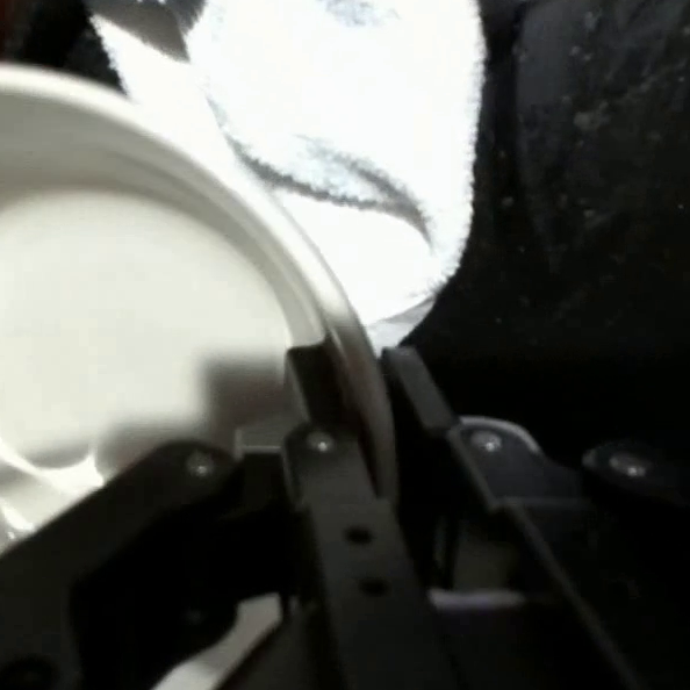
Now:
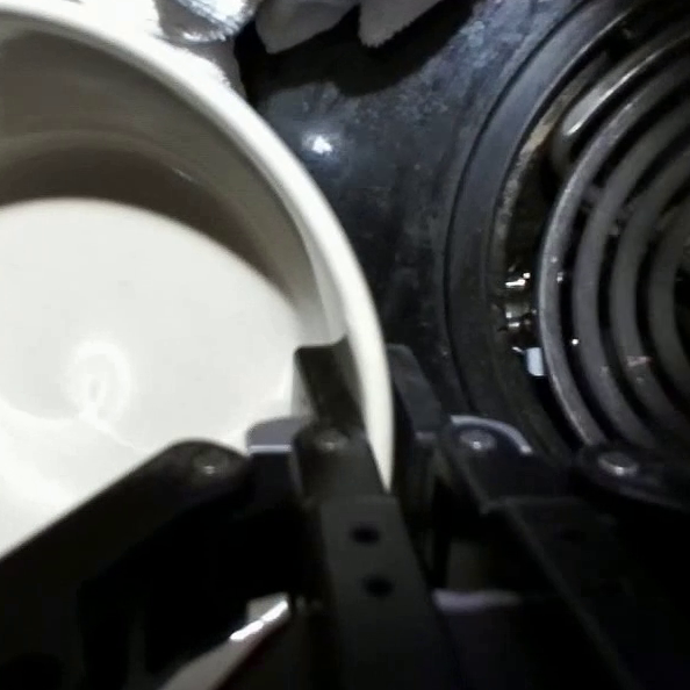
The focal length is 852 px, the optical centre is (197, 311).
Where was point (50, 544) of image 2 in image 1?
on the gripper
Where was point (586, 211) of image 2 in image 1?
out of view
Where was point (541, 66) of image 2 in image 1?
out of view
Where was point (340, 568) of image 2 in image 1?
on the gripper
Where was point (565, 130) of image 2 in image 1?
out of view
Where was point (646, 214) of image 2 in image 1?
out of view
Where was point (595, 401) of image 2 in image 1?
out of view
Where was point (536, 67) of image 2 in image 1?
out of view
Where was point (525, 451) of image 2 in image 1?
on the gripper
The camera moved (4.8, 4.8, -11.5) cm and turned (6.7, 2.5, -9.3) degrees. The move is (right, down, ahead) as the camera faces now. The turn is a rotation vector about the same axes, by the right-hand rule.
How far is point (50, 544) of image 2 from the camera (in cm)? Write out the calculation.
In image 1: it moves with the camera, so can't triangulate
Estimated depth ≈ 10.3 cm
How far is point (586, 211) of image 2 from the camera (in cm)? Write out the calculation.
In image 1: out of view, so can't triangulate
Estimated depth ≈ 29.1 cm
